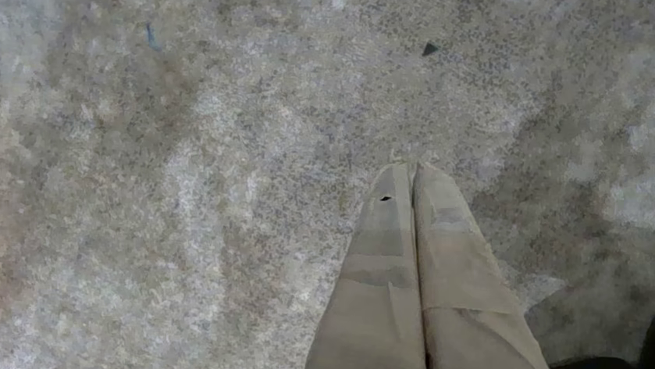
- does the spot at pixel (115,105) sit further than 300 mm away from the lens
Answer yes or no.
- Yes
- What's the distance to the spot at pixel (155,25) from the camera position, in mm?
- 470 mm
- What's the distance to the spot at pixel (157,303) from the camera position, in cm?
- 53.3 cm
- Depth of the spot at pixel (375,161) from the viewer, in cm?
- 47.9 cm
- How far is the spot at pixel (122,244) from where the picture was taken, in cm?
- 52.2 cm
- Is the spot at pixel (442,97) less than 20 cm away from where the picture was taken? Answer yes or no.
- No
